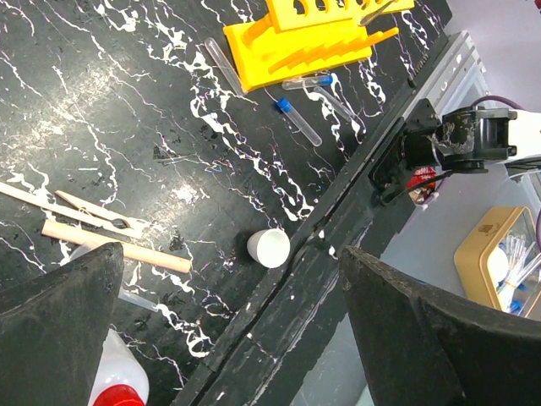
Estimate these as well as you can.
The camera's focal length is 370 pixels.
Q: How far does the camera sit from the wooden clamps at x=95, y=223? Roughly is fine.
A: 33 centimetres
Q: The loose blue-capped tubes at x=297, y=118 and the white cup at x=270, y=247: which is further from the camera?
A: the loose blue-capped tubes
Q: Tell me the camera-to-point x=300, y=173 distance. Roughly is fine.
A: 50 centimetres
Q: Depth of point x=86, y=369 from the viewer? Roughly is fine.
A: 11 centimetres
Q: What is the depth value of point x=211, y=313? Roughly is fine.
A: 42 centimetres
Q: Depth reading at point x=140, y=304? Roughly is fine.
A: 37 centimetres
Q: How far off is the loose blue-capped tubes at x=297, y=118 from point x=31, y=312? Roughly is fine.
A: 45 centimetres
